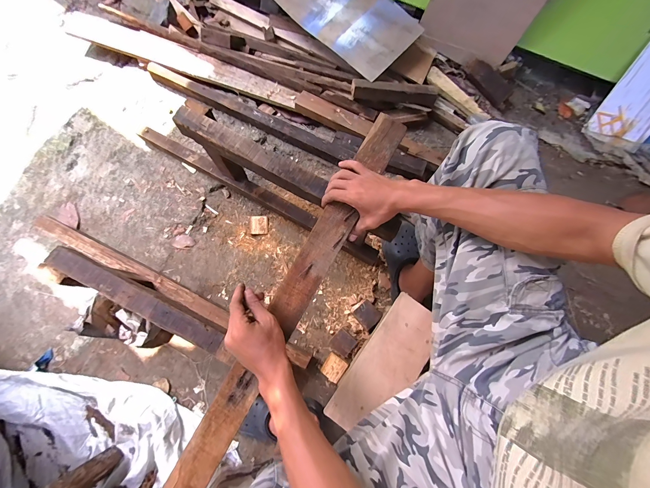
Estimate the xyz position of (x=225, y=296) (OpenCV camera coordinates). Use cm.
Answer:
(-30.1, 15.7, 83.6)

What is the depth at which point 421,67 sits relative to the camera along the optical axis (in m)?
0.991

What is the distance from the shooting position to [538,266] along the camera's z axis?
412 millimetres

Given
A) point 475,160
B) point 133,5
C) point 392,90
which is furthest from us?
point 133,5

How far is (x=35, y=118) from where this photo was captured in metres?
1.010

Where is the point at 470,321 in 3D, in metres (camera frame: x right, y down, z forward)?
(0.234, 0.125, 0.446)

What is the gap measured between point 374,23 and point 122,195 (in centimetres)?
99.5

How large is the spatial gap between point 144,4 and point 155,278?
1154 millimetres

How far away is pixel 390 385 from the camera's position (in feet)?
1.773

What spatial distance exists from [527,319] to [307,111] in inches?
33.23

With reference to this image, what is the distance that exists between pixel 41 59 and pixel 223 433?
1.506 meters

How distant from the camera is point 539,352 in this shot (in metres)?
0.398

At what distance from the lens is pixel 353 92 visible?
0.892 m

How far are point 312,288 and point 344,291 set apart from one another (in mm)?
373

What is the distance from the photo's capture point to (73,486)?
1.899 feet

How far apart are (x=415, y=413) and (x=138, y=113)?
3.986 feet

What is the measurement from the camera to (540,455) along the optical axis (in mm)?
261

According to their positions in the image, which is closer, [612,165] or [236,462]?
[236,462]

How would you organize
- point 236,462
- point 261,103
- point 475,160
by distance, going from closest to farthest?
point 475,160
point 236,462
point 261,103

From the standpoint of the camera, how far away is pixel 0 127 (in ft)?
3.263

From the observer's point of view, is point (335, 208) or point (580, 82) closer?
point (335, 208)

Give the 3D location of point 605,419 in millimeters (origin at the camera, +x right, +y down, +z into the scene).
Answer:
(236, 147, 234)

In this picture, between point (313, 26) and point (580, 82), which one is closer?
point (313, 26)
